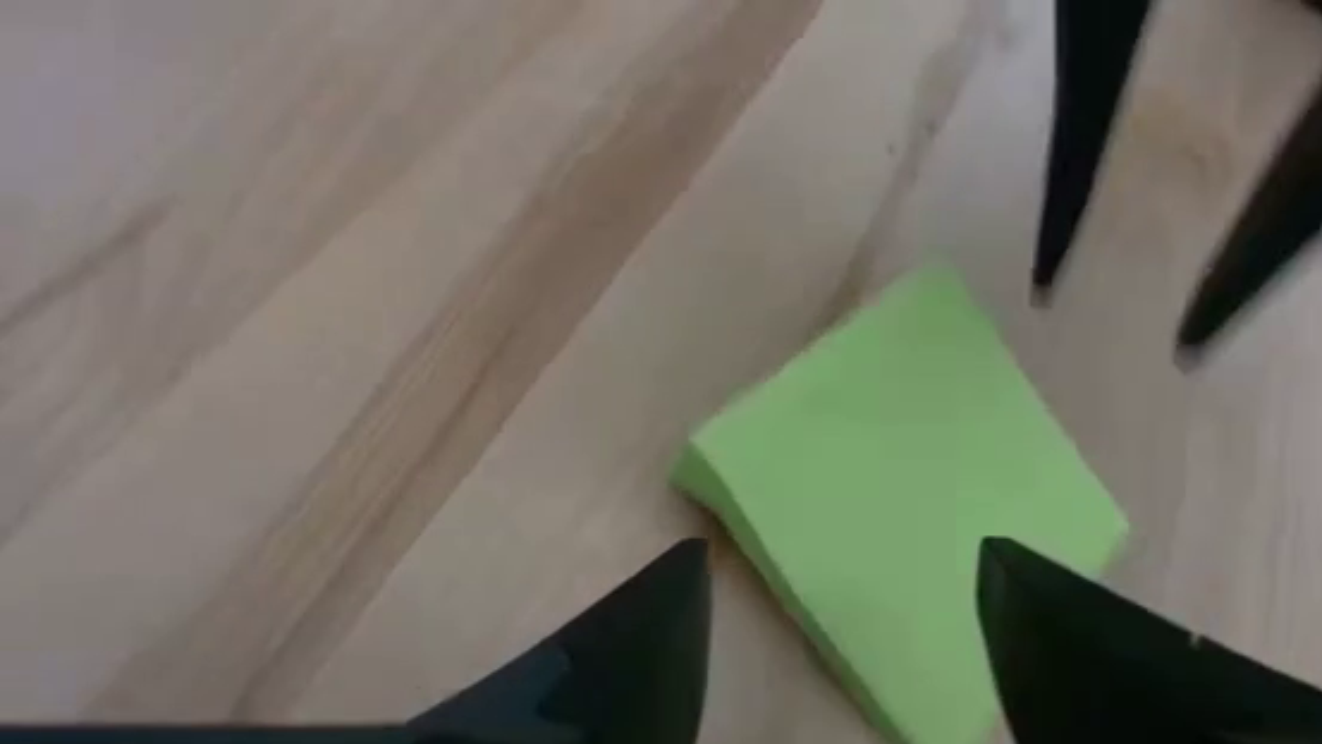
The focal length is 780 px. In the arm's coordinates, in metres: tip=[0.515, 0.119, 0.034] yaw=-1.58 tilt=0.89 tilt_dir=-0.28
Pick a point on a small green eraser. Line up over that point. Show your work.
Small green eraser: pixel (890, 455)
Spot straight below the gripper: (756, 631)
Offset right in the image: about 0.022 m
Offset up in the image: about 0.031 m
Image right, in the arm's axes = (cos(yaw), sin(yaw)) = (cos(-1.58), sin(-1.58)) = (-0.009, -1.000)
Image up, in the arm's axes = (-sin(yaw), cos(yaw)) = (1.000, -0.009)
Move = offset right * image right + offset up * image up = 0.022 * (-0.009, -1.000) + 0.031 * (1.000, -0.009) = (0.031, -0.022) m
New position = tip + move = (0.515, 0.119) + (0.031, -0.022) = (0.546, 0.097) m
Length of the move = sqrt(0.031^2 + (-0.022)^2) = 0.038 m
Lined up already (within 0.02 m)? 0.038 >= 0.02, so no
